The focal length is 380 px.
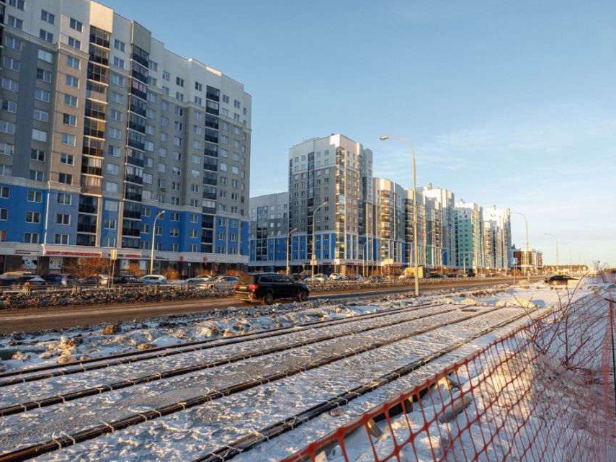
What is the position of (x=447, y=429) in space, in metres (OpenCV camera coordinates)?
(1.49, 2.11, 3.86)

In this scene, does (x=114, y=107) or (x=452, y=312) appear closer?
(x=452, y=312)

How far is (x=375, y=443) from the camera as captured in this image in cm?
416

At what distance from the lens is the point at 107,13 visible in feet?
191

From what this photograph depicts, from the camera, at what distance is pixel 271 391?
6287 mm

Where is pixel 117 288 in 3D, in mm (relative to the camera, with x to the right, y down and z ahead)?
(-13956, 4338, 29997)

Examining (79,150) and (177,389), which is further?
(79,150)

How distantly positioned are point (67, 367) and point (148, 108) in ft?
212

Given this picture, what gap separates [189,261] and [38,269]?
69.0ft

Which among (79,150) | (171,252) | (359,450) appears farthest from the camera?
(171,252)

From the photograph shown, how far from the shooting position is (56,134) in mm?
52676

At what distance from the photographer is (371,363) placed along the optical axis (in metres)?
8.04

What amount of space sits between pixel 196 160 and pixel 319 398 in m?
68.9

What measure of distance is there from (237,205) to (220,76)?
24.4 m

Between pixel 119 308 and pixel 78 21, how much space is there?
172ft

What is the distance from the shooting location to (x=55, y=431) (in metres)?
4.93

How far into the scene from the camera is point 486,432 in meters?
4.44

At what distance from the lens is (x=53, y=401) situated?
236 inches

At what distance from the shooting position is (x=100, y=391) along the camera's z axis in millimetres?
6412

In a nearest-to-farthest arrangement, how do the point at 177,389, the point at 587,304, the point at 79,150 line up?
the point at 177,389 < the point at 587,304 < the point at 79,150

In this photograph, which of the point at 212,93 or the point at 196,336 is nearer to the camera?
the point at 196,336

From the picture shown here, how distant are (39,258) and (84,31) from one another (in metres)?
31.2

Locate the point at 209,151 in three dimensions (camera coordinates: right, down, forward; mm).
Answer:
(-17476, -14316, 71959)
